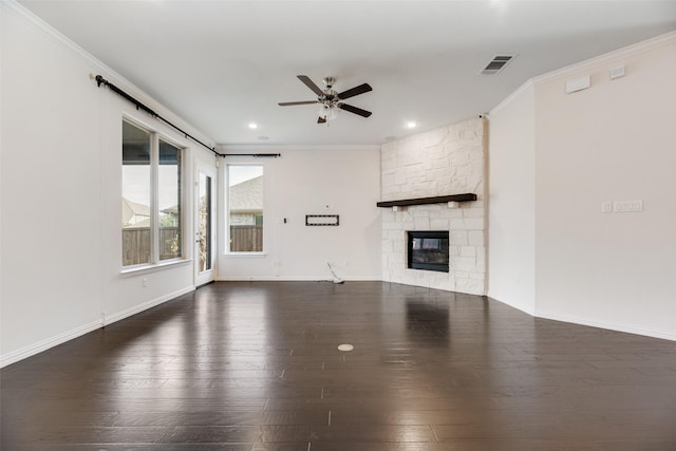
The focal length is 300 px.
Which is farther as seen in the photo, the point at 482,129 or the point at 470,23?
the point at 482,129

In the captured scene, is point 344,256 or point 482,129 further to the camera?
point 344,256

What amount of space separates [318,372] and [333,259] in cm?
399

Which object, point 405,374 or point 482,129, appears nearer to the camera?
point 405,374

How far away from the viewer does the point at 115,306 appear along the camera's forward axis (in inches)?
133

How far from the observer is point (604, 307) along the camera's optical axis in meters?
3.17

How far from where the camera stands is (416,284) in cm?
551

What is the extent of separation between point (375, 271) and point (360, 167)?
2198 mm

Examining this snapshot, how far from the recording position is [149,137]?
420 cm

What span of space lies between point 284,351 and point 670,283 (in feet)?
12.2

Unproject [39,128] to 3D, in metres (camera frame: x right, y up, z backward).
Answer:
(-2.56, 0.83, -2.54)

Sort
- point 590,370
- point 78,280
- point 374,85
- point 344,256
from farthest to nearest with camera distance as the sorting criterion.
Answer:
1. point 344,256
2. point 374,85
3. point 78,280
4. point 590,370

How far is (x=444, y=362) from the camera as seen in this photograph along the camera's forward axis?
232 centimetres

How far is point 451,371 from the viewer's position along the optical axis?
2182 mm

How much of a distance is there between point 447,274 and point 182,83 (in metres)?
4.82

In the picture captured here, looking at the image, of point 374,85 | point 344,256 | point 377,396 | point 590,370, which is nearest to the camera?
point 377,396

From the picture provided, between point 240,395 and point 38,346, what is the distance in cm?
200

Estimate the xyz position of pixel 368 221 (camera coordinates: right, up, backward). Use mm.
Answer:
(626, 88, -6152)

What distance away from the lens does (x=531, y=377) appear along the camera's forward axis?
6.87 feet

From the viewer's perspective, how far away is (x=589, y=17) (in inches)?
98.7

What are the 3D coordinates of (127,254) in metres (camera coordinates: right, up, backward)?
(-2.63, -0.36, -3.70)

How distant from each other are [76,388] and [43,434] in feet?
1.60

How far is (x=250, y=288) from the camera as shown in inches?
208
